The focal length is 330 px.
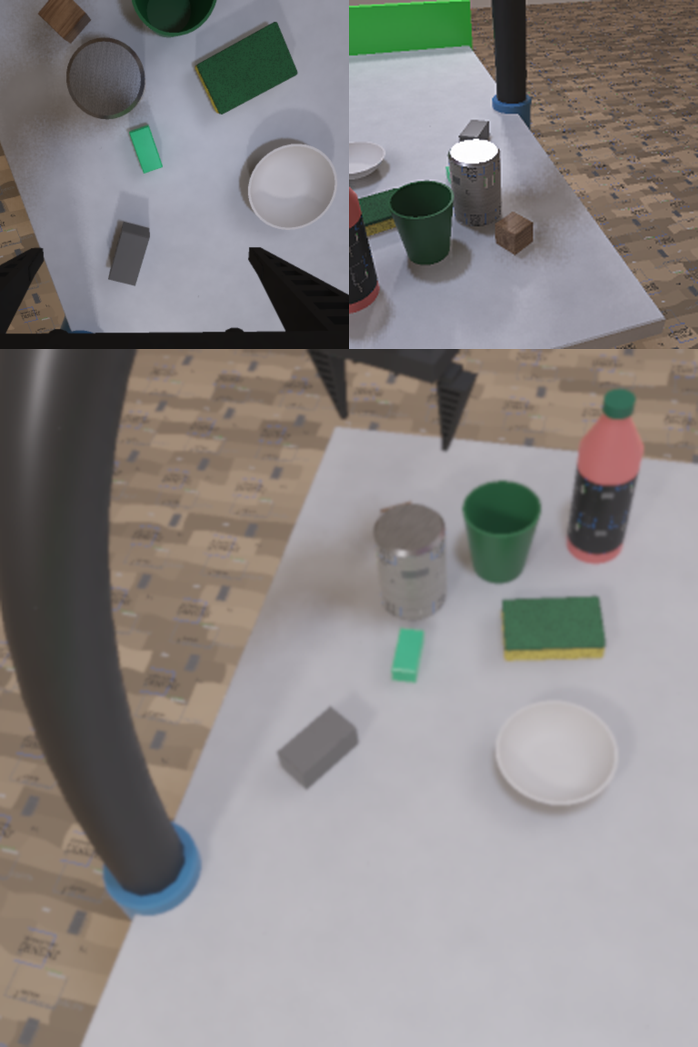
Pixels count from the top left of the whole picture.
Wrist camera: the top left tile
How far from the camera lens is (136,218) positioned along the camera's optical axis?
456 mm

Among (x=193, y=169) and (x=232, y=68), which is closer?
(x=232, y=68)

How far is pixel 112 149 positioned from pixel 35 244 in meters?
0.92

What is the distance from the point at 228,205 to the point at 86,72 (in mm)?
260

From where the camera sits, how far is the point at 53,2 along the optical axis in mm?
352

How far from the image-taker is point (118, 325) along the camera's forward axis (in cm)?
49.3

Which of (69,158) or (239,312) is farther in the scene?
(239,312)

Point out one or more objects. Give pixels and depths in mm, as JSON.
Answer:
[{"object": "cup", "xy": [173, 14], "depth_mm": 396}, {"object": "sponge", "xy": [246, 68], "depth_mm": 397}, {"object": "bowl", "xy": [292, 186], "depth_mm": 458}, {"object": "block", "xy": [146, 148], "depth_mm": 412}, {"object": "can", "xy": [105, 78], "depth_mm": 306}]

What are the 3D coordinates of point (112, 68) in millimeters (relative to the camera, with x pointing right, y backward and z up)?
(-57, -304, 97)

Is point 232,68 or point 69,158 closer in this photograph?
point 232,68

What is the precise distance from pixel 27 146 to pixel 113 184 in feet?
0.40

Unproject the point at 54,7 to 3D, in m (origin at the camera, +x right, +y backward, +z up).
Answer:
(-0.129, -0.354, 0.180)

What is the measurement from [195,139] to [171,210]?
10.2cm

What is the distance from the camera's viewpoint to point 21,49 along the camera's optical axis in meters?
0.39

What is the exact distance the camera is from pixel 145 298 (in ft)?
1.59

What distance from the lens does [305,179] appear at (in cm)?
45.7

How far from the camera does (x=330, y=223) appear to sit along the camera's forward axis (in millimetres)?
479

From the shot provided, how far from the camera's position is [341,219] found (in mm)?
479
